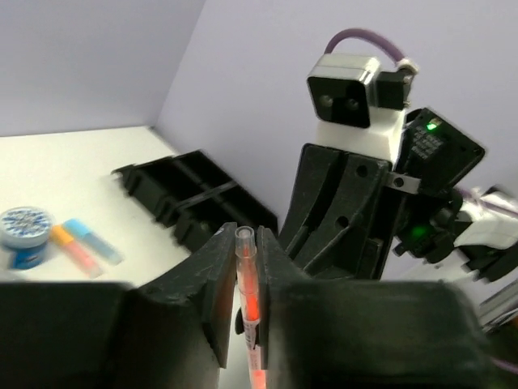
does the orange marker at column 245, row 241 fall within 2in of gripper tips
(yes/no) Yes.
